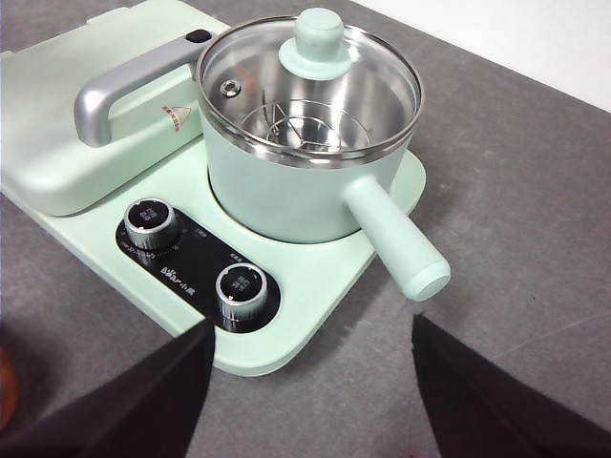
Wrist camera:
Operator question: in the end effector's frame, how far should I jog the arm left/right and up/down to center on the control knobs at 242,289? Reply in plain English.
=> Go 4.7 centimeters left and 6.6 centimeters down.
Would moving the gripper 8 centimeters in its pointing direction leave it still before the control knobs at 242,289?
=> yes
